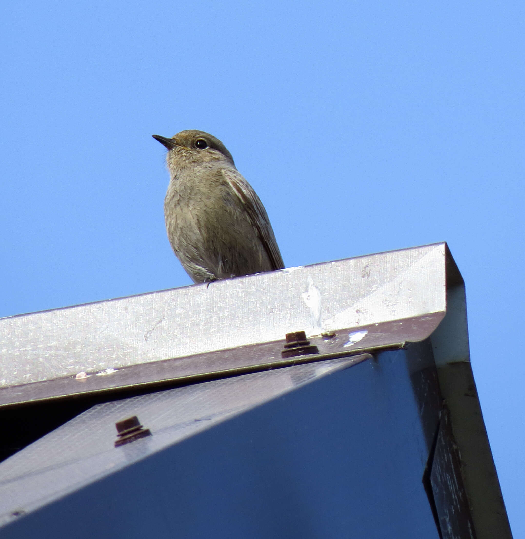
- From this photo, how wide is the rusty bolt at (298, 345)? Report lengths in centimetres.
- 1.6 centimetres or so.
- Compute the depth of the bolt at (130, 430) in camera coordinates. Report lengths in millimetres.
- Roughly 486 millimetres.
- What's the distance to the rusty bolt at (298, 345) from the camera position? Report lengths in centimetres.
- 55.8 centimetres from the camera.
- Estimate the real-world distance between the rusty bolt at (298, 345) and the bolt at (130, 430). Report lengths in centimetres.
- It comes to 11.0 centimetres.
